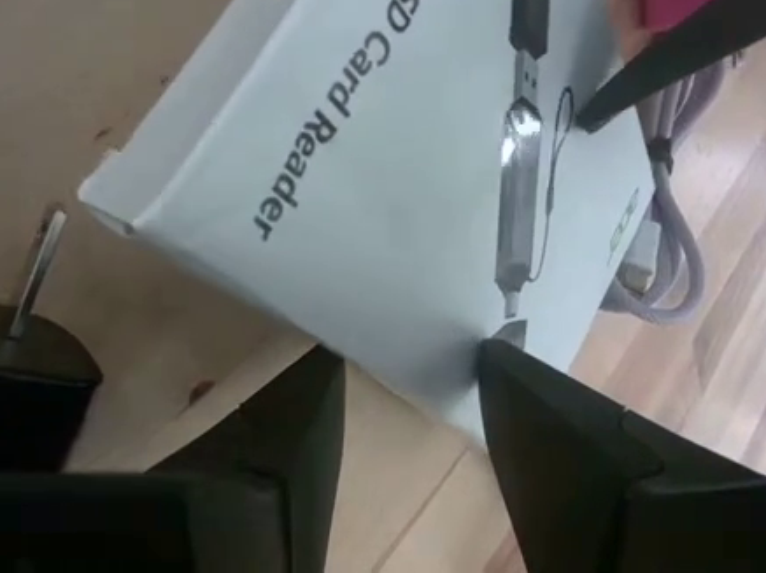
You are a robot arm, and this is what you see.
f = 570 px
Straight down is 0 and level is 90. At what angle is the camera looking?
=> About 43°.
